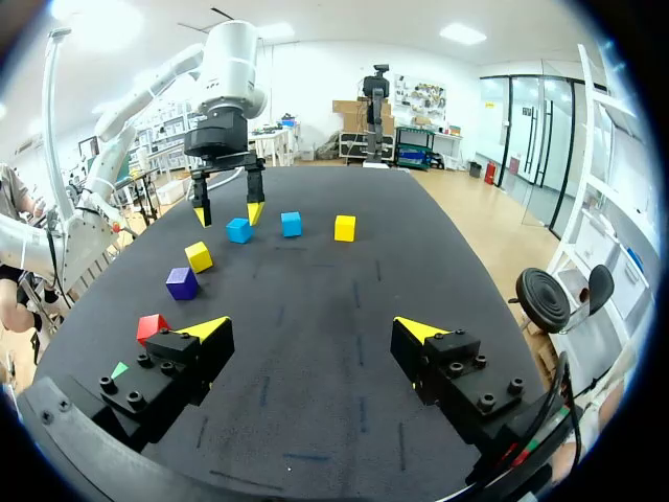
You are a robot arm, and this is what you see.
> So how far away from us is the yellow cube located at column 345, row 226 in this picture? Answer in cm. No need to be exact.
Approximately 34cm.
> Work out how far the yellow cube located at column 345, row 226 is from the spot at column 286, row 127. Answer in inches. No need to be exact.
Approximately 117in.
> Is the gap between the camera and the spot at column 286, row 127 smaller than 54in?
Nope.
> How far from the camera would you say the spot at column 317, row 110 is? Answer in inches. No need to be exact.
Approximately 145in.
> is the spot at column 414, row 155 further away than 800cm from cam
Nope.
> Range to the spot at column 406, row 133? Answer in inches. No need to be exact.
Approximately 145in.
